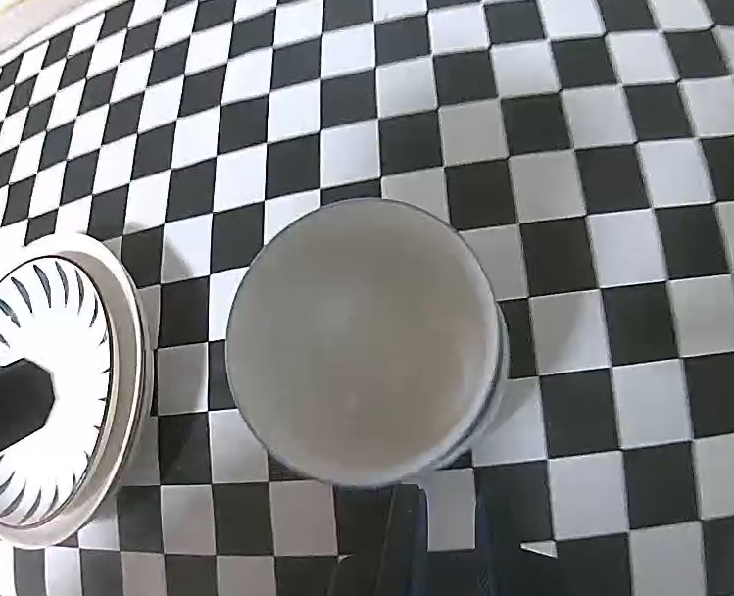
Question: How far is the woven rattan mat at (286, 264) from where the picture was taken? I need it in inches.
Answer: not in this picture

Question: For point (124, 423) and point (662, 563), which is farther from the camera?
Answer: point (124, 423)

